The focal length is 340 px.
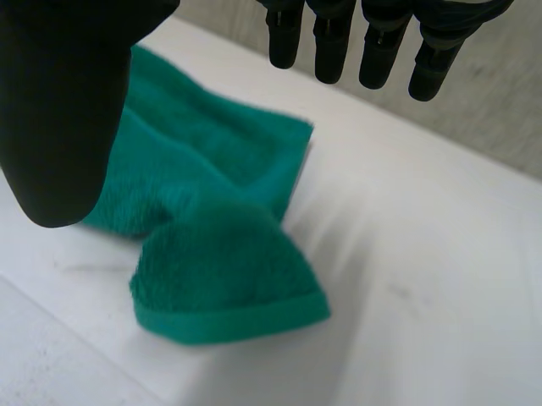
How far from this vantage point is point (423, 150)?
19.10 inches

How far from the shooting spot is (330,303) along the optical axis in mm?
236

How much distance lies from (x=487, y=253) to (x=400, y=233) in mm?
98

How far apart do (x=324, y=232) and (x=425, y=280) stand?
0.09 metres

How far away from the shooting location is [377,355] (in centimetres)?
21.5

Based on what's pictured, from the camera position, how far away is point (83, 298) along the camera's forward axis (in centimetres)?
19.2

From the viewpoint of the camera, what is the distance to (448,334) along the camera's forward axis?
0.24m

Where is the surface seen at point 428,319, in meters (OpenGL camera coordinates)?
(0.121, -0.090, -0.250)

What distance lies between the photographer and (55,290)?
191mm

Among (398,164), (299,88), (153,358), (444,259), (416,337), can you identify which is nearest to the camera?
(153,358)

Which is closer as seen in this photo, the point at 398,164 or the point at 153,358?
the point at 153,358

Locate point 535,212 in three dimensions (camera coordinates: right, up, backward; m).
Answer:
(0.351, -0.016, -0.434)

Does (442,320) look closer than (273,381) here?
No

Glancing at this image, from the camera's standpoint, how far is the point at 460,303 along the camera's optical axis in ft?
0.89

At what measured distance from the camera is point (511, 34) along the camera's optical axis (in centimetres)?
44.6

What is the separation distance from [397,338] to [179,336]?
146 millimetres

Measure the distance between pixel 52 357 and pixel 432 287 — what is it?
0.27 metres

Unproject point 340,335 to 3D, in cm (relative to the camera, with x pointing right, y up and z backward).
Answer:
(4.7, -8.9, -21.9)

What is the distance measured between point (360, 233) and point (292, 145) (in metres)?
0.13

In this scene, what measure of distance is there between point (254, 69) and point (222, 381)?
49.5cm

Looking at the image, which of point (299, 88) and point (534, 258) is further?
point (299, 88)

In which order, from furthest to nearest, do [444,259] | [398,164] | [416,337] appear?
[398,164] → [444,259] → [416,337]

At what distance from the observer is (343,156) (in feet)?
1.34
